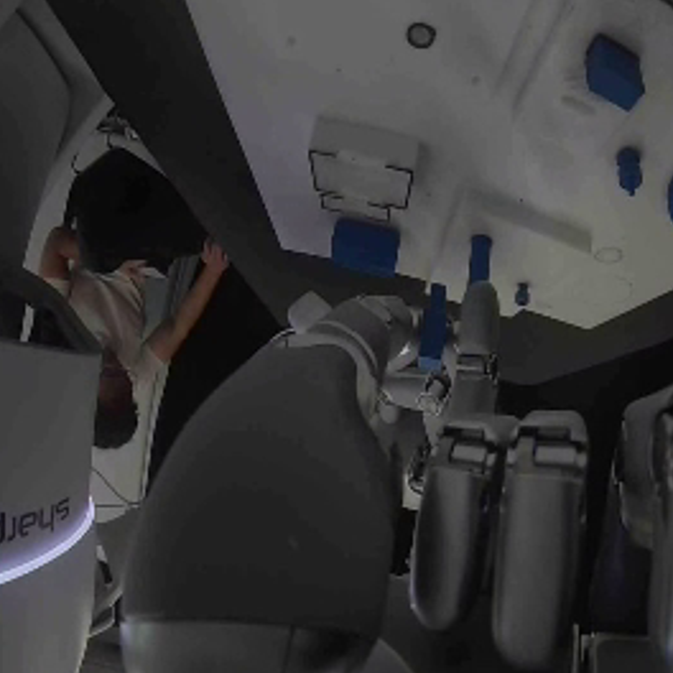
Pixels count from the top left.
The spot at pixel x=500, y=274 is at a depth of twenty-seven centimetres.
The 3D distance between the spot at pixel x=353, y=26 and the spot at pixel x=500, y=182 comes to twelve centimetres.
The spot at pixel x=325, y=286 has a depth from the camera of forty-seven centimetres.
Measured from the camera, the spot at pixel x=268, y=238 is thirty-eight centimetres away.
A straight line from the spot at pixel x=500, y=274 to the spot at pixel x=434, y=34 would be nineteen centimetres long.
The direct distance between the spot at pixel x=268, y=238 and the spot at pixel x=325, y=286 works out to eleven centimetres.
